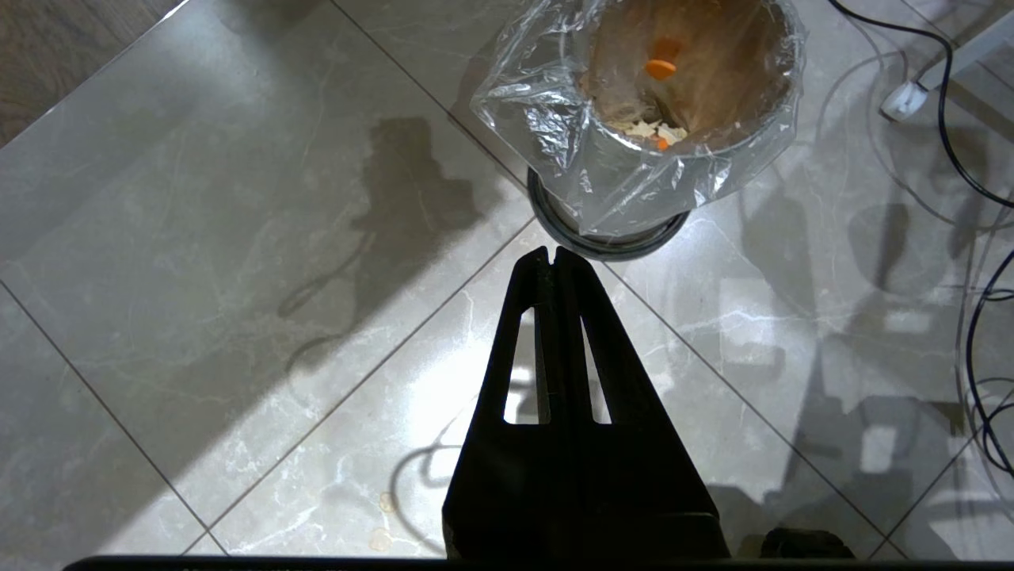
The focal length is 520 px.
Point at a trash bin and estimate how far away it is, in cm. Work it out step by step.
Location: (634, 182)
Edges: (478, 118), (796, 118)
Size in pixels = 796 − 478 = 318 px
Physical size ≈ 25.2 cm
Depth = focal length × physical size / size in pixels = 520 × 25.2 / 318 = 41.2 cm
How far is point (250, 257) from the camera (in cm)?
70.3
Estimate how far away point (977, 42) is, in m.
0.601
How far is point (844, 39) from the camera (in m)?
0.758
